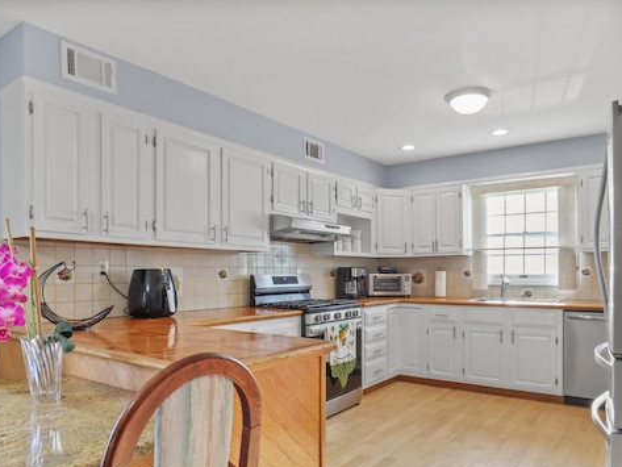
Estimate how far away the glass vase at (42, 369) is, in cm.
134.3
